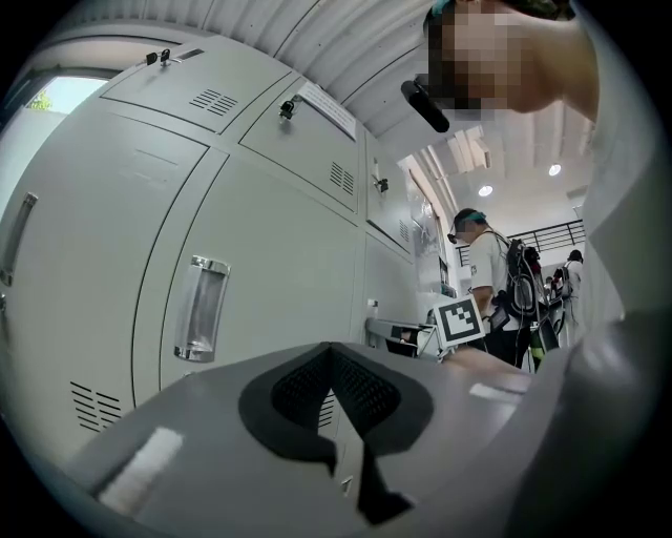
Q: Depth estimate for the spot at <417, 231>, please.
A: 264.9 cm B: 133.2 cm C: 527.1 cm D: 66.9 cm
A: D
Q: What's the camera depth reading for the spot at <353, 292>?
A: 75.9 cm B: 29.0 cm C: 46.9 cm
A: B
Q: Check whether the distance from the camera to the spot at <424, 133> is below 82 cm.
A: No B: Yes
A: A
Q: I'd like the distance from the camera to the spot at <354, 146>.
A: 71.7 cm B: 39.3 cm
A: B
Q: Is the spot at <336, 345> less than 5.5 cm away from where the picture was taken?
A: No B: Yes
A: A
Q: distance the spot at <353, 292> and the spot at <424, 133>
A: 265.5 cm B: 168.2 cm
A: B
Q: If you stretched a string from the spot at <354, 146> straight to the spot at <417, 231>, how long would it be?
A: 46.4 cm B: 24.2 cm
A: A
